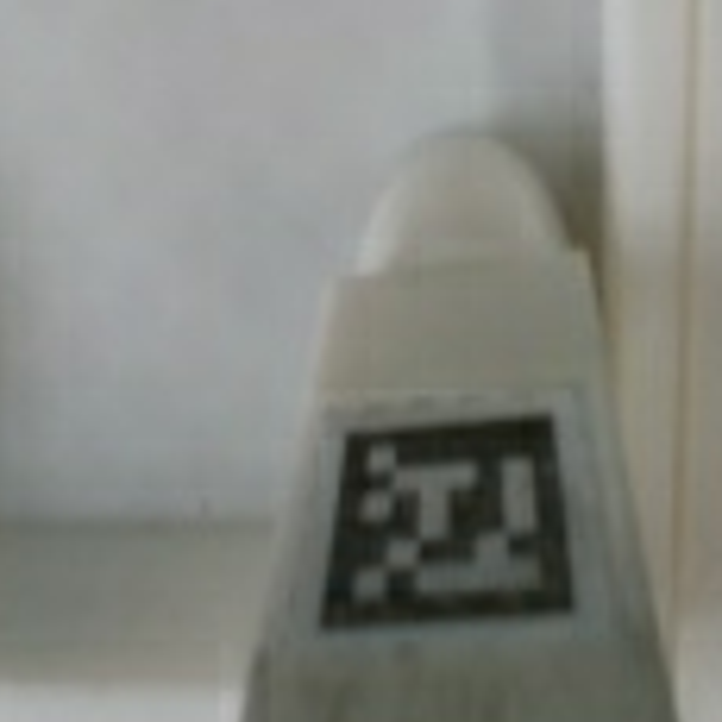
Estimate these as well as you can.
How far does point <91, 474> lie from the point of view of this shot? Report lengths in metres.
Measured from the camera, point <91, 474> is 0.156 m away.
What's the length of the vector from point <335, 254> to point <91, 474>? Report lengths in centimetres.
Point <335, 254> and point <91, 474> sit about 4.4 cm from each other.
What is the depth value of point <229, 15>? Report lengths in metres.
The camera is separated from point <229, 15> by 0.139 m.
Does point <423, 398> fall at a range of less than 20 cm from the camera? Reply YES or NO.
YES
